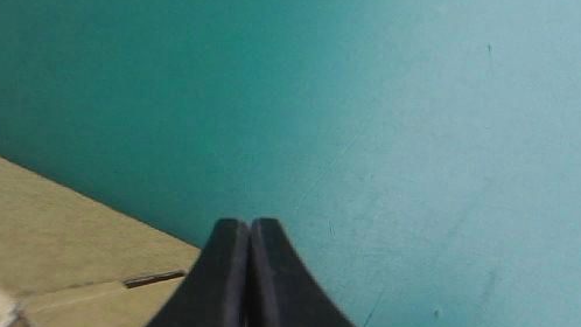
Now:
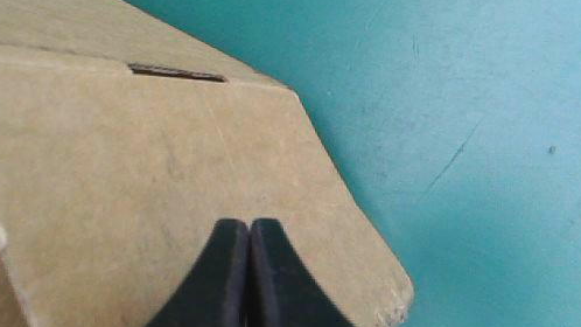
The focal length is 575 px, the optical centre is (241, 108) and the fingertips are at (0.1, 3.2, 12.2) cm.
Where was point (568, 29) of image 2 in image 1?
[439, 217]
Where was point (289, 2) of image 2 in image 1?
[234, 192]
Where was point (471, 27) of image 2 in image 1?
[371, 215]
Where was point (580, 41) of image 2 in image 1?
[448, 226]
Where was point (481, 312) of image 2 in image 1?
out of view
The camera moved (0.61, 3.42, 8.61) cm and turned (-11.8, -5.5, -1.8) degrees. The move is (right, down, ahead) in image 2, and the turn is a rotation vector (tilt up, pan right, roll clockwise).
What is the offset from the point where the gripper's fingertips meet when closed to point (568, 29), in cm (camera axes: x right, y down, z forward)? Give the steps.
Same point in image 1: (439, 217)
Lens distortion: small
Without the rotation = (439, 217) rotated by (11.8, 5.5, 1.8) degrees = (497, 106)
Shift in y = 106 - 29 = 77 px
Pixels from centre = 106 - 108 = -2 px
Depth = (focal length * move down - pixels from centre * move ahead) / shift = (575 * 3.42 - (-2) * 8.61) / 77 = (1966.5 - (-17.22)) / 77 = 1983.72 / 77 = 25.8 cm
Right of the camera ≈ 14.5 cm
Down from the camera ≈ -3.5 cm
Offset = (right, down, depth) - fingertips = (14.5, -3.5, 25.8) - (0.1, 3.2, 12.2) = (14.4, -6.7, 13.6) cm
Between the fingers? no
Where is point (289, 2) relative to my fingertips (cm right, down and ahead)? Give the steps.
Same point in image 1: (234, 192)
Lens distortion: small
Without the rotation = (234, 192) rotated by (11.8, 5.5, 1.8) degrees = (289, 74)
Shift in y = 74 - 2 = 72 px
Pixels from centre = 74 - 108 = -34 px
Depth = (focal length * move down - pixels from centre * move ahead) / shift = (575 * 3.42 - (-34) * 8.61) / 72 = (1966.5 - (-292.74)) / 72 = 2259.24 / 72 = 31.4 cm
Right of the camera = (x - centre x) * depth / focal length = (289 - 241) * 31.4 / 575 = 2.6 cm
Down from the camera = (y - centre y) * depth / focal length = (2 - 108) * 31.4 / 575 = -5.8 cm
Offset = (right, down, depth) - fingertips = (2.6, -5.8, 31.4) - (0.1, 3.2, 12.2) = (2.5, -9.0, 19.2) cm
Between the fingers? no
